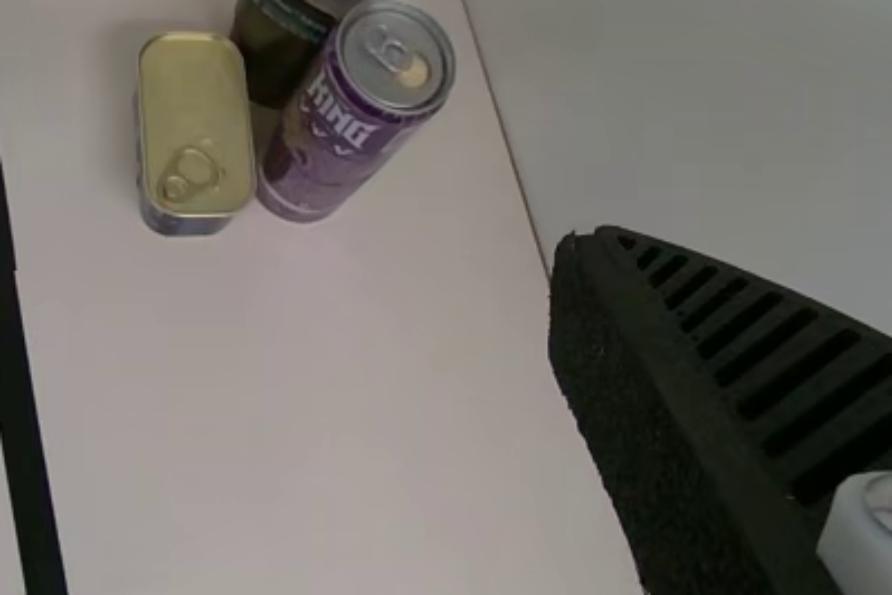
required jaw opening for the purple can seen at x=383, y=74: 51 mm
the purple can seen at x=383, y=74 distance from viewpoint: 369 mm
